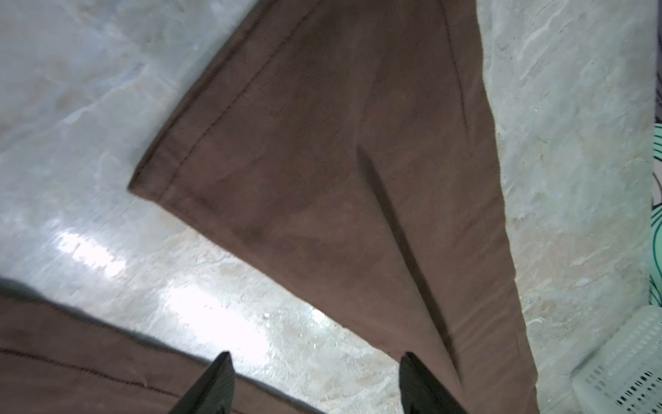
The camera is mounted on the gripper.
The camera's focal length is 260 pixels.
Input: In this picture, how far from the camera is point x=72, y=304, in inches?
Output: Point x=72, y=304 sits about 5.3 in away.
Input: Is the gap between the camera and point x=373, y=273 smaller than 5 in?
Output: No.
Input: Tell me the distance from the camera to point x=176, y=327. (Unit: inches)
Output: Point x=176, y=327 sits about 6.4 in away.
Input: distance from camera to point x=173, y=27, in inches?
Output: I'd estimate 4.5 in.
Input: What's the camera's distance to point x=390, y=305, in inches?
Output: Around 9.0 in.
Input: the depth at point x=59, y=110, in inches?
Output: Its depth is about 4.2 in.
Input: How far does point x=586, y=288 lie from the point of view of this shot, in inches?
Output: Somewhere near 15.3 in.
